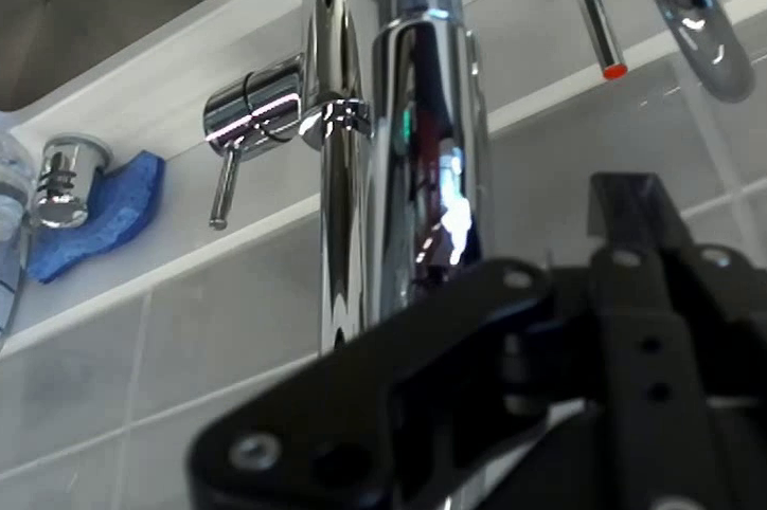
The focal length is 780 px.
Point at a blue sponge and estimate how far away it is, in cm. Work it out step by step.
Location: (107, 212)
Edge pixels: (38, 281), (162, 158)
Apparent size = √((162 - 38)² + (281 - 158)²) = 175 px
True size ≈ 12.7 cm
Distance = focal length × true size / apparent size = 780 × 12.7 / 175 = 56.6 cm
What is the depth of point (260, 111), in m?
0.480
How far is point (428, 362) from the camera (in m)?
0.100
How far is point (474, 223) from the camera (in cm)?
17.9
